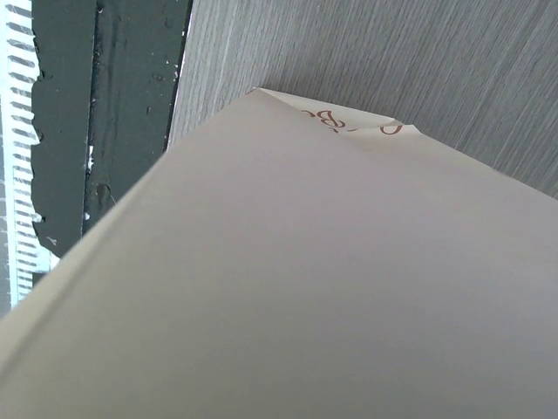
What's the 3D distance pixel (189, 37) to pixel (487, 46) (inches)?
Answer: 8.4
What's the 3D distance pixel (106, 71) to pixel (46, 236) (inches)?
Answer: 6.5
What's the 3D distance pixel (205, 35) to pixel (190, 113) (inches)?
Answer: 2.2
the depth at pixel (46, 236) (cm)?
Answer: 31.2
